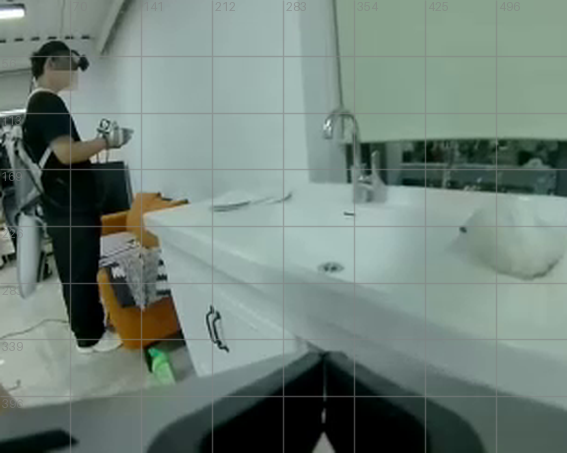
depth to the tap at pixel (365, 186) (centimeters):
71.7
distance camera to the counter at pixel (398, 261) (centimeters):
39.5
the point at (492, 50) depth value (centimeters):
54.7
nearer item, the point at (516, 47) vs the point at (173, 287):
point at (516, 47)
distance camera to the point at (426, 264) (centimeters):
36.6
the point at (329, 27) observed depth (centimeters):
89.8
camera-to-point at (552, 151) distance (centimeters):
55.9
